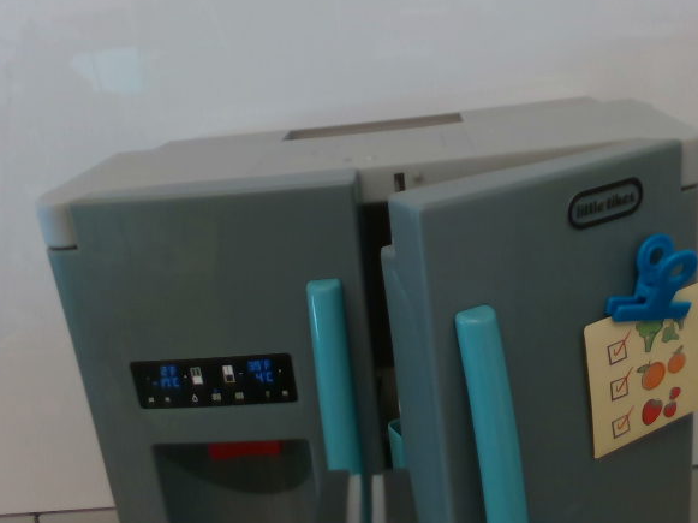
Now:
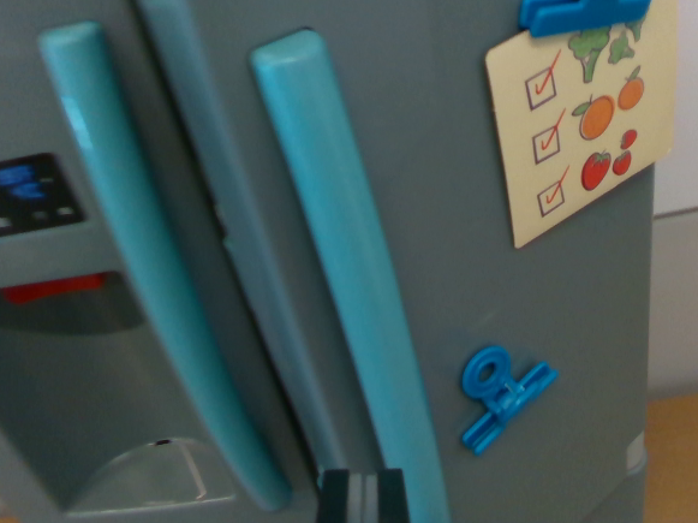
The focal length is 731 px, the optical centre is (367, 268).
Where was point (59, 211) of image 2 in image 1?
[282, 392]
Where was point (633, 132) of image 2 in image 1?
[678, 389]
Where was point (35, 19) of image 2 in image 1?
[305, 274]
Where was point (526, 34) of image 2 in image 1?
[610, 318]
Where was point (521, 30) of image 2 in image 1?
[607, 316]
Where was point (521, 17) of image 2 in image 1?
[607, 308]
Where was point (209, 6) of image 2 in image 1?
[438, 289]
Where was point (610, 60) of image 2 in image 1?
[663, 340]
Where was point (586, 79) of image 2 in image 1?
[647, 350]
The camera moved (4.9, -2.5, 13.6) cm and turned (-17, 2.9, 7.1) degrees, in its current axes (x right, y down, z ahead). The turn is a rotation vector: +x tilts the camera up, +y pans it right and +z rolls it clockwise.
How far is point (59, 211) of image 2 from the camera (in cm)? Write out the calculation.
Match in image 1: (282, 392)
Lens distortion: small
With the camera's turn undone = (282, 392) rotated by (17, -2.9, -7.1) degrees = (247, 186)
Parallax in x = 247 − 59 = 188 px
Pixels from centre = 247 − 367 = -120 px
Depth = (focal length × move right − pixels from centre × move ahead) / parallax = (731 × 4.9 − (-120) × 13.6) / 188 = (3581.9 − (-1632)) / 188 = 5213.9 / 188 = 27.7 cm
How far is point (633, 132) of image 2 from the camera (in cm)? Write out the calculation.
Match in image 1: (678, 389)
Lens distortion: small
With the camera's turn undone = (678, 389) rotated by (17, -2.9, -7.1) degrees = (635, 134)
Parallax in x = 635 − 633 = 2 px, too small to triangulate
Depth ≈ 28.0 cm
